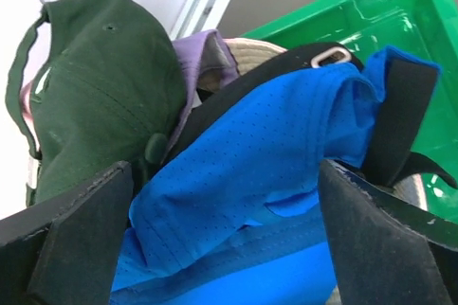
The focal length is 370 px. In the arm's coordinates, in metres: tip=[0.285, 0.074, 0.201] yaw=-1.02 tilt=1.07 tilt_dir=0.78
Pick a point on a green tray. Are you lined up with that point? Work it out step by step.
Green tray: at (402, 7)
Spot straight below the gripper: (223, 169)
Offset right in the image: about 0.079 m
Offset up in the image: about 0.119 m
Image right, in the arm's axes = (cos(yaw), sin(yaw)) = (cos(-1.02), sin(-1.02)) = (0.523, -0.852)
Image up, in the arm's axes = (-sin(yaw), cos(yaw)) = (0.852, 0.523)
Move = offset right * image right + offset up * image up = 0.079 * (0.523, -0.852) + 0.119 * (0.852, 0.523) = (0.143, -0.005) m
New position = tip + move = (0.285, 0.074) + (0.143, -0.005) = (0.428, 0.069) m
Length of the move = sqrt(0.143^2 + (-0.005)^2) = 0.143 m
Lined up (within 0.02 m)? 0.143 >= 0.02, so no
